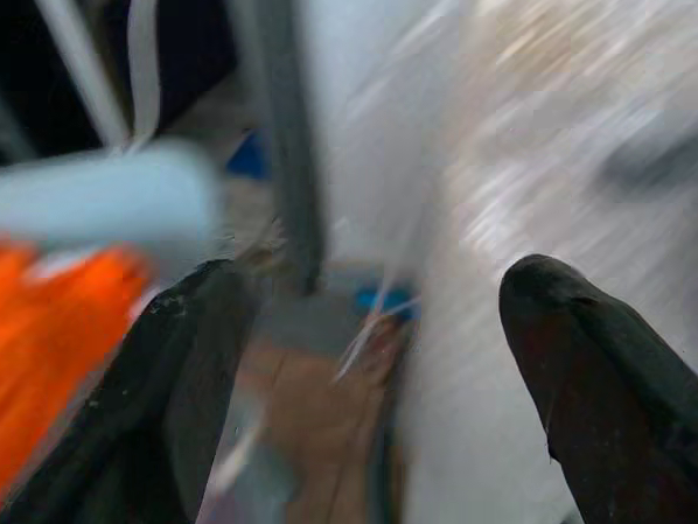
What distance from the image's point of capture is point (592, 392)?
0.069 m

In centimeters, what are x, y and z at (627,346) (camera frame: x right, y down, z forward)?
(3.9, 1.2, 6.6)

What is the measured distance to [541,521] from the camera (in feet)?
0.832

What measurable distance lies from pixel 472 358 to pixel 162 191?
0.877 feet

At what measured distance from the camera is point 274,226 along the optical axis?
1.191 meters

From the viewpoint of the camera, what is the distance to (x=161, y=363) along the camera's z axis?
0.206 ft

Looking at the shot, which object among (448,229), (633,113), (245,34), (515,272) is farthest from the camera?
(245,34)

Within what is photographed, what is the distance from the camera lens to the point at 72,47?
0.933 meters

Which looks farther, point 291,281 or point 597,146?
point 291,281

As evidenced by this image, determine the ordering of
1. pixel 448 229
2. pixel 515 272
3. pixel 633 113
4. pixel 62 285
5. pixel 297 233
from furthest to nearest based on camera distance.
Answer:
pixel 297 233 → pixel 62 285 → pixel 448 229 → pixel 633 113 → pixel 515 272

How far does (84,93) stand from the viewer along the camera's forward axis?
987mm

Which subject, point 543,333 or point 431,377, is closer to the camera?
point 543,333

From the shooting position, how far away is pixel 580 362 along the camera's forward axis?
0.235 ft

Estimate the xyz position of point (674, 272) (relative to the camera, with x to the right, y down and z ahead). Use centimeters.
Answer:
(10.1, 0.3, 14.5)

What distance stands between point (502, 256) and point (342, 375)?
0.773m

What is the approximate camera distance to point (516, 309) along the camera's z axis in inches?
3.76

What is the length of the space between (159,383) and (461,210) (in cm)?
13.8

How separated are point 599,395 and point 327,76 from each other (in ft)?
2.483

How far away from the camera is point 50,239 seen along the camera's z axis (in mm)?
350

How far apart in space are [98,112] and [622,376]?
1.162 m

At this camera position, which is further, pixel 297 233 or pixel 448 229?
pixel 297 233

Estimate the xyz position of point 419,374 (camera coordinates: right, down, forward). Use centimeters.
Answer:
(4.0, 6.4, 26.7)

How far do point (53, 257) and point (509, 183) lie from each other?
326 millimetres
